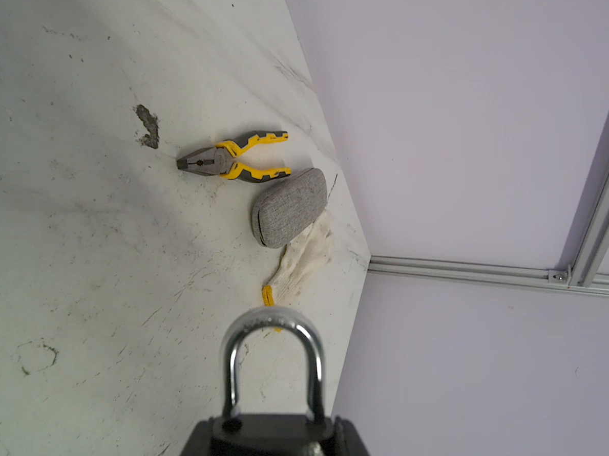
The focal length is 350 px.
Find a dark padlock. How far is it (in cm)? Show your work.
Location: (269, 451)
Endpoints: (213, 427), (332, 426)
Size in the image = √((332 - 213)² + (427 - 426)²) = 119 px
True size ≈ 3.1 cm
Distance from the camera = focal length × true size / size in the image = 350 × 3.1 / 119 = 9.1 cm
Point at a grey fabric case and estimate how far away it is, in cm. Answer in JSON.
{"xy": [290, 205], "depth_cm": 40.1}
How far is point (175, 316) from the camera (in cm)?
30.8
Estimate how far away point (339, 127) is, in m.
0.58
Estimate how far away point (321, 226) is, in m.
0.54
